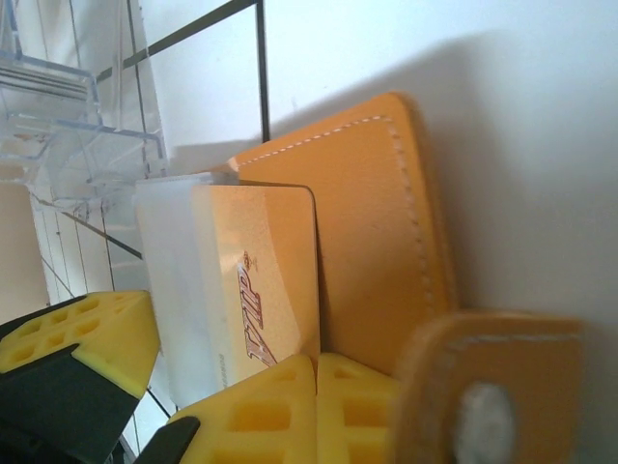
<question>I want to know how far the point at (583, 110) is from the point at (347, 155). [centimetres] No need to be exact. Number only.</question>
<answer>4</answer>
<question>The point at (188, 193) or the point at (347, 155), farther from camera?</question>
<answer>point at (188, 193)</answer>
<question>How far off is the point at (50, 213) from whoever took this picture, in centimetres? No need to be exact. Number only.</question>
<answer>44</answer>
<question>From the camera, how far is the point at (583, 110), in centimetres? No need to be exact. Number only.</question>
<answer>5</answer>
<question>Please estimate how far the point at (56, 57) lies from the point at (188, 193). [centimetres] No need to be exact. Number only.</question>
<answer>25</answer>
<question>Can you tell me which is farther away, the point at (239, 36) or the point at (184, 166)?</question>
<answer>point at (184, 166)</answer>
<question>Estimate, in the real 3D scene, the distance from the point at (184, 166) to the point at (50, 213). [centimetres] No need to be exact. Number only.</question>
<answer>38</answer>
